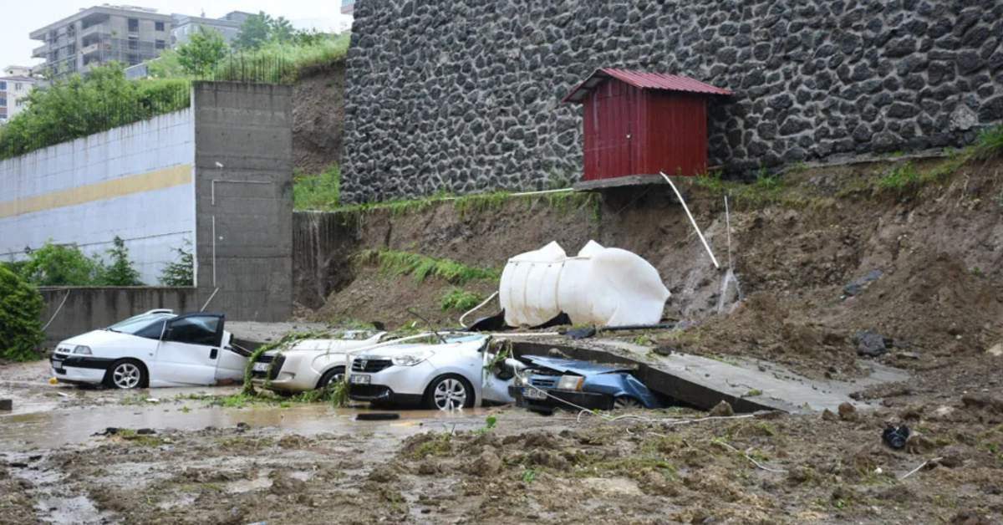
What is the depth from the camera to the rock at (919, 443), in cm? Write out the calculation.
Edges: (908, 439), (935, 449)
Physical size across the view: about 25.0 cm
Size in pixels = sqrt((935 - 908)^2 + (449 - 439)^2) = 29 px
Focal length: about 1210 px
Depth = focal length * physical size / size in pixels = 1210 * 25.0 / 29 = 1043.1 cm
